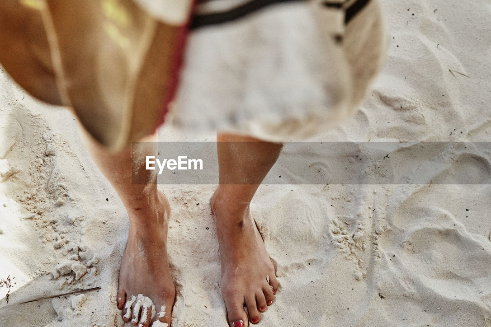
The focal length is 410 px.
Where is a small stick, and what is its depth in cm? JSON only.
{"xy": [62, 295], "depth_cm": 64.5}
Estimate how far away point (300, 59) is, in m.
0.275
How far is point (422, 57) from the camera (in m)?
0.826
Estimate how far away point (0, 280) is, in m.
0.634
